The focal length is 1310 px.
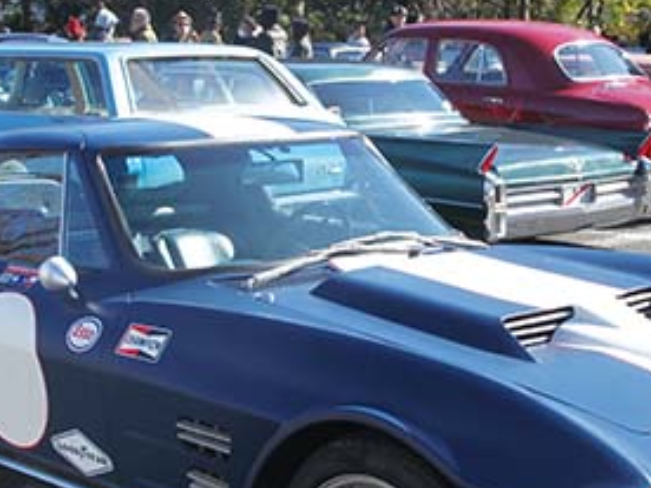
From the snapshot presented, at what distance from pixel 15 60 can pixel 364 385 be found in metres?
5.77

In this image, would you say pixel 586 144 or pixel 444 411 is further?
pixel 586 144

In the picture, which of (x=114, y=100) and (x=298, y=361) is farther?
(x=114, y=100)

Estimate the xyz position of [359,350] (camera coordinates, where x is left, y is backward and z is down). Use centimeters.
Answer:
(-8, -299, 24)

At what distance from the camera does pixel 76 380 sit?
3602mm

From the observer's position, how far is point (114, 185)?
12.9ft

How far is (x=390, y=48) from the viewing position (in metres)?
12.4

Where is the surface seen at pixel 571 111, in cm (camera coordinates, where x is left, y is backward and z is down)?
(-209, -1113, -112)

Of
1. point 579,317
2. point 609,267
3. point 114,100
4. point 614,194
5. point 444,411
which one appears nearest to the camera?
point 444,411

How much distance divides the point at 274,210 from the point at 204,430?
974 millimetres

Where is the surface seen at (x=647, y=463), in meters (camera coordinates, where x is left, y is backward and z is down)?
(-0.64, -2.56, 0.43)

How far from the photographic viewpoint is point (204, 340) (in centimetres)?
330

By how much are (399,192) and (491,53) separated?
7.76 m

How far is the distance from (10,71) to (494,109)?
4984mm

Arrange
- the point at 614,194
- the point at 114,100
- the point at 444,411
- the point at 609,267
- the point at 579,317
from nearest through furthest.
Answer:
the point at 444,411 < the point at 579,317 < the point at 609,267 < the point at 114,100 < the point at 614,194

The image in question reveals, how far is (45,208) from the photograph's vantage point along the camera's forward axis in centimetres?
407

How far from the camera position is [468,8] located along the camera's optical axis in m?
34.9

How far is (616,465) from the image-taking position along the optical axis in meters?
2.54

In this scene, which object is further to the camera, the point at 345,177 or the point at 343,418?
the point at 345,177

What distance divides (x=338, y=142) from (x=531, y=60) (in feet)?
25.0

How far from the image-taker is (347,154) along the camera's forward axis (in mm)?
4415

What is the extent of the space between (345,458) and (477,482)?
0.36 meters

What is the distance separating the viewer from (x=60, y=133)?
416cm
